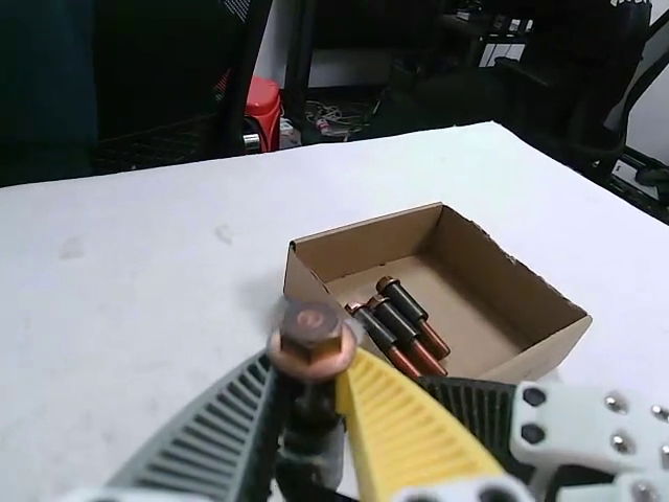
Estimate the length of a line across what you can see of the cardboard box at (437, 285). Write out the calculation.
Real span ≈ 18.7 cm
Edge pixels: (326, 231), (569, 349)
Span in the image = √((569 − 326)² + (349 − 231)²) = 270 px
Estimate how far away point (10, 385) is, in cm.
26.7
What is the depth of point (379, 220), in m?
0.365
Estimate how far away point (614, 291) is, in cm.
43.0
